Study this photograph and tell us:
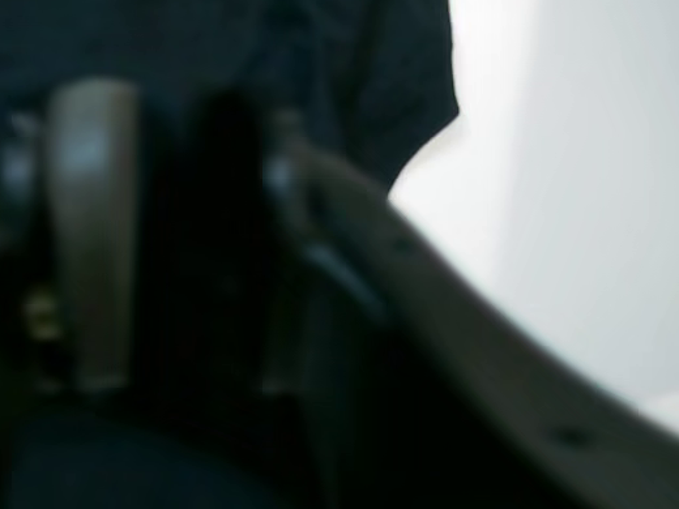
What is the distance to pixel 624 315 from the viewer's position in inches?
10.87

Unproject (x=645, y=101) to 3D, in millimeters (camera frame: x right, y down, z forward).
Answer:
(109, -57, 288)

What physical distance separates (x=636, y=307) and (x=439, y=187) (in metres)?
0.08

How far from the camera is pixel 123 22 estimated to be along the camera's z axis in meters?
0.18

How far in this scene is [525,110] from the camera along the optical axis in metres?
0.27

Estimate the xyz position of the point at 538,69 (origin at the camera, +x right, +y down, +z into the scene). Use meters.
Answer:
(0.068, -0.067, 0.271)

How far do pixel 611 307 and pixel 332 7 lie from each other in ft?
0.47

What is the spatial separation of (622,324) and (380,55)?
13.1 cm

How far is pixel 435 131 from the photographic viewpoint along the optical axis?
23.9 centimetres

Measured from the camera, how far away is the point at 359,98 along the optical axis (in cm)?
21.1

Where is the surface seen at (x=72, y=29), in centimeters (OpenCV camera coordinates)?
(-7.1, -6.0, 17.8)

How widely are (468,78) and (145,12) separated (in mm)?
121

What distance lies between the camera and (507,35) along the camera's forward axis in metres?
0.27

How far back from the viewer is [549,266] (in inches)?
10.47

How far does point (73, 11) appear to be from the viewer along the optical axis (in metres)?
0.18

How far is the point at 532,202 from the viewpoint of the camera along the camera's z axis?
26.6cm
